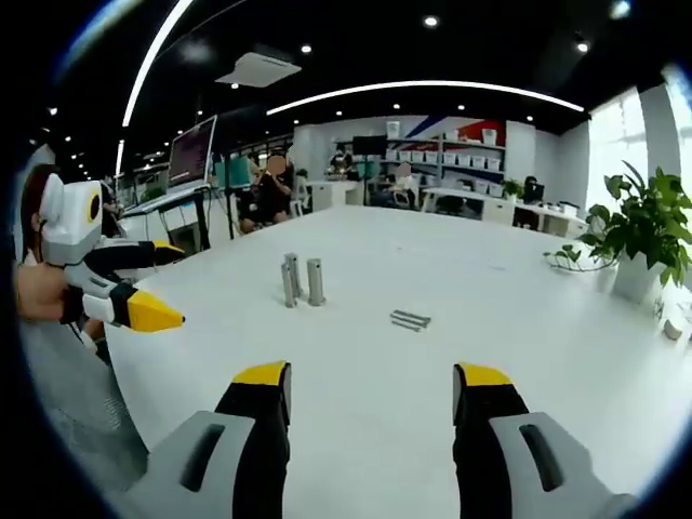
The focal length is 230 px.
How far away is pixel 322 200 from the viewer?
12.128 feet

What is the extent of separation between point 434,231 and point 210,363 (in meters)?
0.713

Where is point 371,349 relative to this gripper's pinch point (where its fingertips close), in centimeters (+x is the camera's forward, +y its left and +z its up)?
(11.6, -0.8, -3.3)

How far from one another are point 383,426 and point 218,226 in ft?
7.455

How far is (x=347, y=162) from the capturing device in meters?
4.648

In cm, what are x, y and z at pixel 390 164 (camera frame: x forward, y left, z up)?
(530.2, -75.3, 247.2)

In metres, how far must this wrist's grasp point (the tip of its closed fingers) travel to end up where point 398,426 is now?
0.081

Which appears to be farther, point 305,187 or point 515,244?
point 305,187

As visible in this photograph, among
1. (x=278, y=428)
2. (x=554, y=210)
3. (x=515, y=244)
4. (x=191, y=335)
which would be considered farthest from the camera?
(x=554, y=210)

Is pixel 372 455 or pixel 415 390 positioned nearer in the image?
pixel 372 455

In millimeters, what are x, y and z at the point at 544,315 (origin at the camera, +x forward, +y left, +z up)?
(279, -301, -84)

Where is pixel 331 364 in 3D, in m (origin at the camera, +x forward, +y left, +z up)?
(0.219, 0.030, -0.104)

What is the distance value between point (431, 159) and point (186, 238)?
5087 millimetres

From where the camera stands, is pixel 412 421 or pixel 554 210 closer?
pixel 412 421

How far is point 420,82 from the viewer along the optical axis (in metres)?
3.046

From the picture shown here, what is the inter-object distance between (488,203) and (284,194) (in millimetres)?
2503

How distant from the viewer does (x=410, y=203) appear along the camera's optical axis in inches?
179.06

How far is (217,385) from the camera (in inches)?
6.81

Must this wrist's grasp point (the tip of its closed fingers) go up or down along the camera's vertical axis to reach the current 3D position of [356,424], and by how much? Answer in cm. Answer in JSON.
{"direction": "down", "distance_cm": 7.0}

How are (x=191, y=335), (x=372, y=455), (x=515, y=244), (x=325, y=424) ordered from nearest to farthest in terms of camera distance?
(x=372, y=455) → (x=325, y=424) → (x=191, y=335) → (x=515, y=244)

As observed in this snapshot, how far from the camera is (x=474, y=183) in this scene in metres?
4.500

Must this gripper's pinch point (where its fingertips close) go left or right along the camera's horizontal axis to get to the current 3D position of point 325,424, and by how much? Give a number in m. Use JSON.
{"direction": "left", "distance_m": 0.033}

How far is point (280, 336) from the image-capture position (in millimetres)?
256

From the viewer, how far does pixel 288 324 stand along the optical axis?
27.8 cm

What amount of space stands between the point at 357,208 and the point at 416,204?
376.6 cm

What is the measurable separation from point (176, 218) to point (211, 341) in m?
1.920

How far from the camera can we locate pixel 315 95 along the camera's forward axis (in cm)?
384.1
